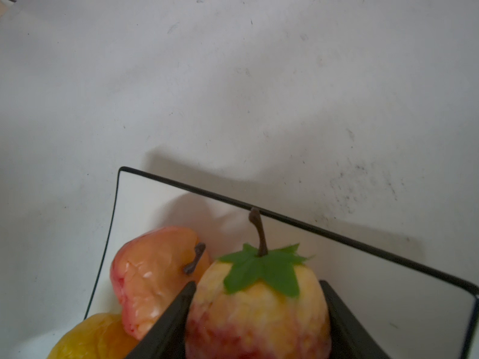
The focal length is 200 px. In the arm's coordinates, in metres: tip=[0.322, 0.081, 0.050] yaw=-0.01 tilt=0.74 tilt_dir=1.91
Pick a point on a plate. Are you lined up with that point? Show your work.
Plate: at (393, 301)
Where the gripper would land, going straight down: (254, 293)
Gap right in the picture ≈ 0.062 m
Gap up in the picture ≈ -0.004 m
Picture right, in the arm's axes = (cos(yaw), sin(yaw)) = (cos(-0.01), sin(-0.01)) = (1.000, -0.010)
Picture up, in the arm's axes = (-sin(yaw), cos(yaw)) = (0.010, 1.000)
Move = gap right * picture right + gap up * picture up = 0.062 * (1.000, -0.010) + (-0.004) * (0.010, 1.000) = (0.062, -0.005) m
Goal = tip + move = (0.322, 0.081) + (0.062, -0.005) = (0.384, 0.076) m
Distance to move = sqrt(0.062^2 + (-0.005)^2) = 0.062 m
Lined up (within 0.02 m)? 0.062 >= 0.02, so no
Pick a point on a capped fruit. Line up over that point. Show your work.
Capped fruit: at (257, 313)
Where the gripper would land, going straight down: (254, 293)
Gap right in the picture ≈ 0.010 m
Gap up in the picture ≈ 0.002 m
Picture right, in the arm's axes = (cos(yaw), sin(yaw)) = (cos(-0.01), sin(-0.01)) = (1.000, -0.010)
Picture up, in the arm's axes = (-sin(yaw), cos(yaw)) = (0.010, 1.000)
Move = gap right * picture right + gap up * picture up = 0.010 * (1.000, -0.010) + 0.002 * (0.010, 1.000) = (0.010, 0.002) m
Goal = tip + move = (0.322, 0.081) + (0.010, 0.002) = (0.332, 0.083) m
Distance to move = sqrt(0.010^2 + 0.002^2) = 0.010 m
Lined up before the move (within 0.02 m)? 0.010 < 0.02, so yes
